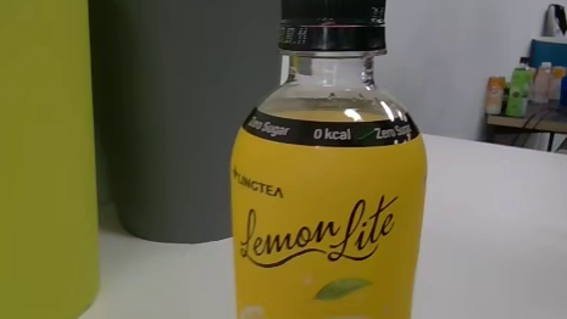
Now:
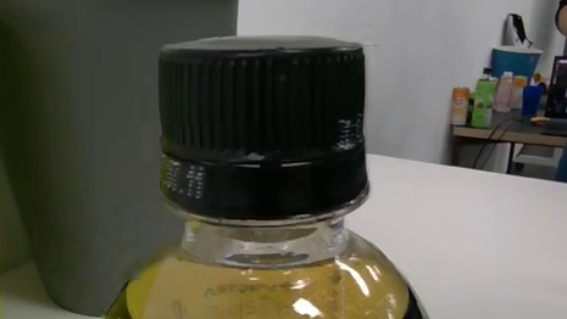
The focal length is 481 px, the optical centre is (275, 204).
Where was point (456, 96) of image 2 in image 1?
[491, 85]
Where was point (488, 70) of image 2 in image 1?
[525, 59]
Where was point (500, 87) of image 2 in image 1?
[538, 77]
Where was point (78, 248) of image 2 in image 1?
[153, 182]
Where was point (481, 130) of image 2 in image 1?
[515, 119]
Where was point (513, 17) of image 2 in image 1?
[555, 7]
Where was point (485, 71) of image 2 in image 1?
[522, 60]
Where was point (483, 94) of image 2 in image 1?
[519, 83]
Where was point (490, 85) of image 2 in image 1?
[526, 75]
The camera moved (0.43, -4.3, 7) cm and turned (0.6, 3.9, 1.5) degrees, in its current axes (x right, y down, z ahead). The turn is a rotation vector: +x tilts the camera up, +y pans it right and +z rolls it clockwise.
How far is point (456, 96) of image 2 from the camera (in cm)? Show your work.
In image 1: (491, 85)
Lens distortion: small
Without the rotation = (491, 85) rotated by (-0.6, -3.9, -1.5) degrees = (449, 88)
Shift in y = 88 - 96 = -8 px, too small to triangulate
Estimated depth: about 166.1 cm
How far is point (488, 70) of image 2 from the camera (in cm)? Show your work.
In image 1: (525, 59)
Lens distortion: small
Without the rotation = (525, 59) rotated by (-0.6, -3.9, -1.5) degrees = (480, 63)
Shift in x = 480 - 488 = -8 px, too small to triangulate
Estimated depth: about 202.2 cm
